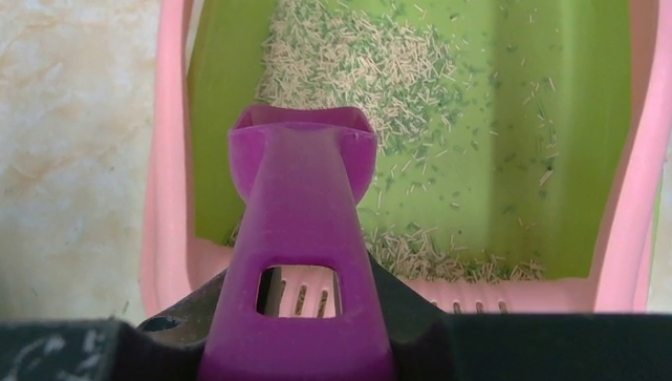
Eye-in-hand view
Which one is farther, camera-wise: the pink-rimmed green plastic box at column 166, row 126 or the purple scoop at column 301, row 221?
pink-rimmed green plastic box
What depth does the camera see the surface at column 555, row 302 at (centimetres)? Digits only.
24.2
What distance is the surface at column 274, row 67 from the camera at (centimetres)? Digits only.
35.1
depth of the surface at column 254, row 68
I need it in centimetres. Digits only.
34.6
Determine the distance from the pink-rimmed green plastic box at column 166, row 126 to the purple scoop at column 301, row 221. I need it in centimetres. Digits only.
16.0
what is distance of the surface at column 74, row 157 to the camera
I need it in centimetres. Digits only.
35.4
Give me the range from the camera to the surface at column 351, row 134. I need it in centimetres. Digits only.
16.1
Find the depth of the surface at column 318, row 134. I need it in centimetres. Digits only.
14.7
